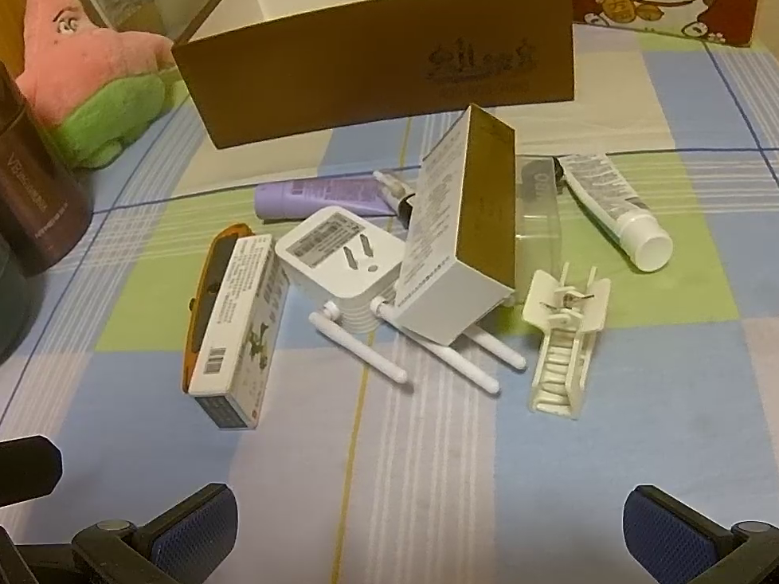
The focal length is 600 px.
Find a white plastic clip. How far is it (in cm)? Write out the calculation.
Pixel: (561, 311)
Edge pixels: (545, 411), (570, 285)
Size in pixels = sqrt((570 - 545)**2 + (411 - 285)**2) = 128 px
Real size ~ 6.7 cm
Distance from the camera = focal length * real size / size in pixels = 600 * 6.7 / 128 = 31.4 cm
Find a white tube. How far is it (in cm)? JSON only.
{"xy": [593, 178], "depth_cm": 41.0}
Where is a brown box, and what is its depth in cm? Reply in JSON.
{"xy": [442, 17], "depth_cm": 42.1}
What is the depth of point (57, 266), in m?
0.47
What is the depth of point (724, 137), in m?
0.43
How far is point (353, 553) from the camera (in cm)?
28.1
